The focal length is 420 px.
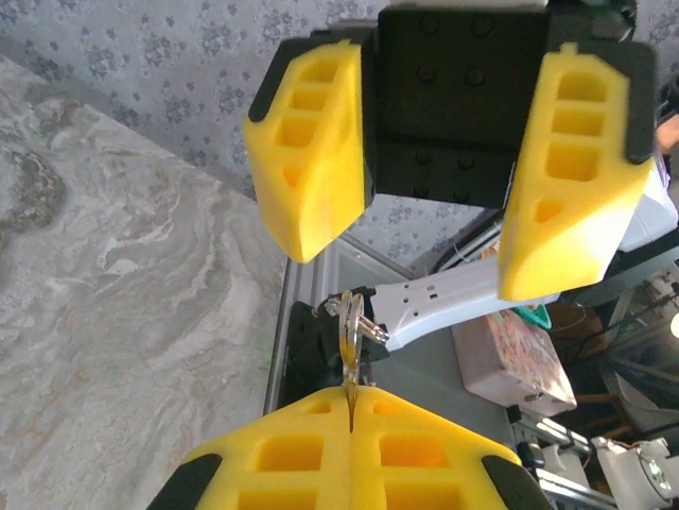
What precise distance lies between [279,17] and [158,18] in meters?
0.161

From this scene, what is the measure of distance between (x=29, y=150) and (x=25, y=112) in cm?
6.2

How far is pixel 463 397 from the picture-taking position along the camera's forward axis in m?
0.758

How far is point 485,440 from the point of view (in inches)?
2.66

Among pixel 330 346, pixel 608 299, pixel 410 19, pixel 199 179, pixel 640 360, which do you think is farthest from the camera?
pixel 640 360

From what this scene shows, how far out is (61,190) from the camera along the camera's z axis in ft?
1.523

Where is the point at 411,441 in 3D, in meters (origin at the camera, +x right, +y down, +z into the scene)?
(0.013, 0.032, 0.071)

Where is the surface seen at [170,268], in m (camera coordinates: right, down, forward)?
(-0.201, 0.016, 0.499)

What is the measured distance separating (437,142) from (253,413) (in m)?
0.415

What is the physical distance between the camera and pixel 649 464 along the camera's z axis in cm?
86.7

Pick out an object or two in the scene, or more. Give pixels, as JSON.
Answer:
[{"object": "key", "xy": [351, 340]}]

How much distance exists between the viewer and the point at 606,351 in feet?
10.061

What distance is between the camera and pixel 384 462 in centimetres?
7.0

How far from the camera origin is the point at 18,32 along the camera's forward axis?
1.843ft

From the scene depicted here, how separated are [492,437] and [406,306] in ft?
1.512

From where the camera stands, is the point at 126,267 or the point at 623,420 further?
the point at 623,420

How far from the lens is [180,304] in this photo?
18.97 inches

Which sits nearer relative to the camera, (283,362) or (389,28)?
(389,28)
